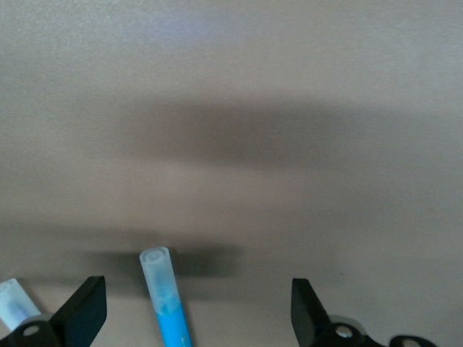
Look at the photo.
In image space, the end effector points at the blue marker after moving down.
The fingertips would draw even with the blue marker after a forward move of 0.4 in.
